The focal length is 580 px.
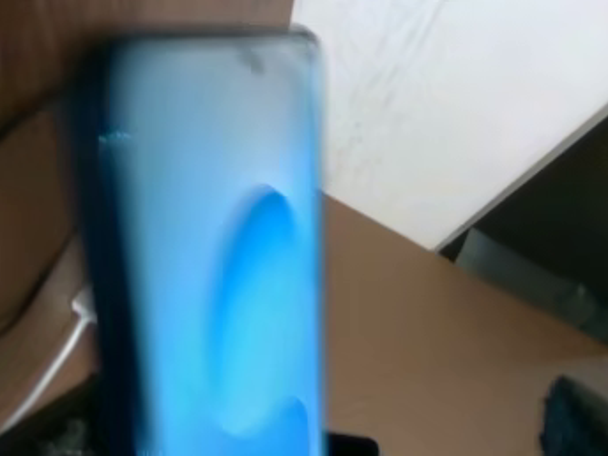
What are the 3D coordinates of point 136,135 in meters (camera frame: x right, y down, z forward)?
(-0.019, -0.011, 0.068)

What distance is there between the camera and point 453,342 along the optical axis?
3.300ft

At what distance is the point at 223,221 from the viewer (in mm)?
89

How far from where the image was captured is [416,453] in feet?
3.085

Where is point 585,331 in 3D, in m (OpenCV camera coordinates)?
(0.525, 0.193, 1.042)

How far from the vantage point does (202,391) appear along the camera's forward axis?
0.088 m

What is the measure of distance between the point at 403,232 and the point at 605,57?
0.575 meters

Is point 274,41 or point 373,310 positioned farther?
point 373,310

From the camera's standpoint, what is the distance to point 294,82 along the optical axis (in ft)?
0.358

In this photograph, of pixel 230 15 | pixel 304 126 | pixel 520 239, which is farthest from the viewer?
pixel 520 239

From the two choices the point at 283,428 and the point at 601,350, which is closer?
the point at 283,428

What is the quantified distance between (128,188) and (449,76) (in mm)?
629

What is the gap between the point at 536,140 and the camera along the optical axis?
2.185 ft

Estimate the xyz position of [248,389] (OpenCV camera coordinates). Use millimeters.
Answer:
(-10, 29, 104)

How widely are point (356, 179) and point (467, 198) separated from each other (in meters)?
0.199

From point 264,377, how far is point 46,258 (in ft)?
1.277

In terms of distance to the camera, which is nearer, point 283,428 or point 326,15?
point 283,428

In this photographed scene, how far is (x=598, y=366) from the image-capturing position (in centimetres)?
100.9

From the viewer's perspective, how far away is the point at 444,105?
2.272ft

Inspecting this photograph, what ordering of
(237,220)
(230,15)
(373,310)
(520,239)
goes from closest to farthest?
(237,220) < (230,15) < (373,310) < (520,239)

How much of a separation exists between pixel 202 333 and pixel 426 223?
928 millimetres

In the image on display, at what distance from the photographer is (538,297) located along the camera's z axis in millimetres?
1103

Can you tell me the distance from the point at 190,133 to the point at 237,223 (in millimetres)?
20
